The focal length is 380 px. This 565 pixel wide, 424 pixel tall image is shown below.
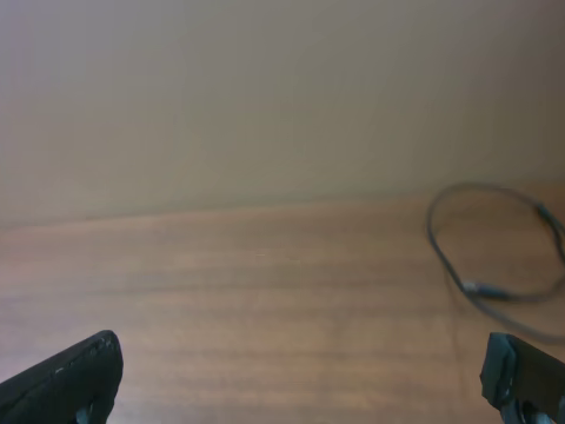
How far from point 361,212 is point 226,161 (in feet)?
0.795

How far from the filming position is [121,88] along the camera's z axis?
0.627 metres

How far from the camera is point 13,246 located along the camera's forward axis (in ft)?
2.251

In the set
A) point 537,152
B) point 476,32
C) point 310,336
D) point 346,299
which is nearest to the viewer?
point 310,336

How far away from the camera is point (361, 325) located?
36.1 cm

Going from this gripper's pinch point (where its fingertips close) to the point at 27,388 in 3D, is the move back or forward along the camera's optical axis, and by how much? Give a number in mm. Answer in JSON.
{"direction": "back", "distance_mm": 27}

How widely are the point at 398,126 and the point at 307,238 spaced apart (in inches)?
8.78

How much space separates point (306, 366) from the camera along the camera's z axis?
328 millimetres

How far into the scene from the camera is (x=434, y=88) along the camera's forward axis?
1.771 feet

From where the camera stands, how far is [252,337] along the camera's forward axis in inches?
14.75

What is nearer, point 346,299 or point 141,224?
point 346,299

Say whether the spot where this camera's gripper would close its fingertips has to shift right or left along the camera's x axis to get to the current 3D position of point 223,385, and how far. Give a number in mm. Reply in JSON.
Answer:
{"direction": "left", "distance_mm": 56}

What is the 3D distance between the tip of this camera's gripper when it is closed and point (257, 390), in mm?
251

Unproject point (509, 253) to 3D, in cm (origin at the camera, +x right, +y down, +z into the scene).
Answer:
(25.9, 4.8, 41.7)

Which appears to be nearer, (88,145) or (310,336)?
(310,336)

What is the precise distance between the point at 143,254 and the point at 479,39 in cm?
56.5

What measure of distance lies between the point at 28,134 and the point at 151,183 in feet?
0.744

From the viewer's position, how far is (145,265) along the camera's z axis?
54.2 centimetres

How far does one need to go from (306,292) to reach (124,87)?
0.449 metres

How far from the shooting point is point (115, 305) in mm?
467

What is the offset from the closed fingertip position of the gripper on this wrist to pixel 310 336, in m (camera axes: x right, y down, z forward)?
(0.020, 0.083, 0.267)

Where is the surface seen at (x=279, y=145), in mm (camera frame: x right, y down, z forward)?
(-4, -108, 620)

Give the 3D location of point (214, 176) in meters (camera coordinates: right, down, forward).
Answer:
(-0.115, -0.062, 0.664)

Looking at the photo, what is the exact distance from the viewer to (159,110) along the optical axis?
630 millimetres

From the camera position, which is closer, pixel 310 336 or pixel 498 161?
pixel 310 336

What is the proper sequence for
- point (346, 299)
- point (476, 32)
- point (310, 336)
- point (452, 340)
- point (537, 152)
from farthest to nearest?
point (537, 152), point (476, 32), point (346, 299), point (310, 336), point (452, 340)

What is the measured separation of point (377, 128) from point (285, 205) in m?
0.196
